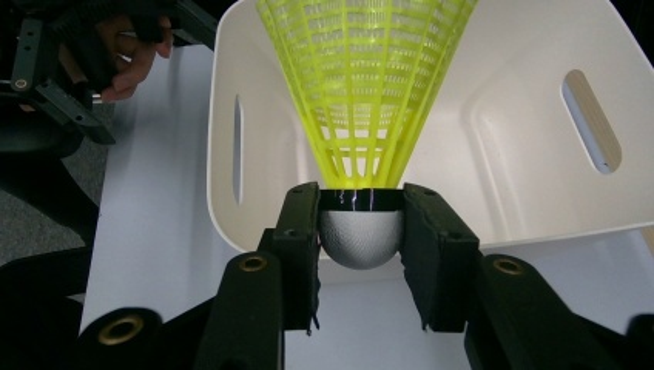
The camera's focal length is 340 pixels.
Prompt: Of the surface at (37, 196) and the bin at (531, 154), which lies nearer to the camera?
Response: The bin at (531, 154).

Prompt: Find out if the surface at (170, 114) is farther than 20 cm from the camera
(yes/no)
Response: Yes.

